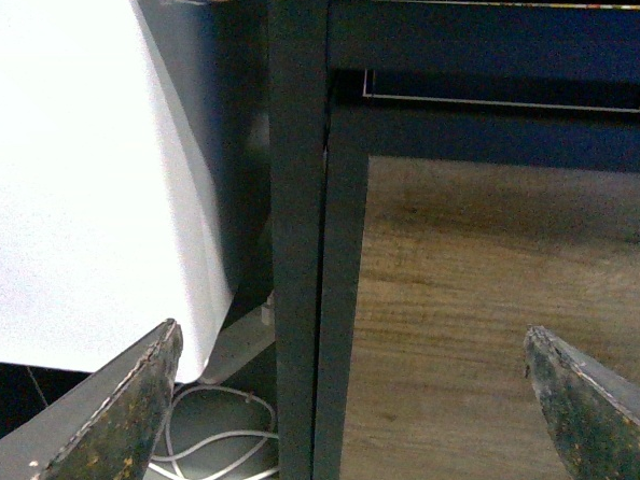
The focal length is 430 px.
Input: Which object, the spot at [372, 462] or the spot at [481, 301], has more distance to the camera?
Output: spot at [372, 462]
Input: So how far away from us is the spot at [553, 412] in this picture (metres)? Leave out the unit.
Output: 0.089
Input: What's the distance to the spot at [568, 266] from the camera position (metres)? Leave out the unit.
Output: 0.309
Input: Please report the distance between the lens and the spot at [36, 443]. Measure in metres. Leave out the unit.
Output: 0.061
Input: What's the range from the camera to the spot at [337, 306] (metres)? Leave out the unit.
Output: 0.342
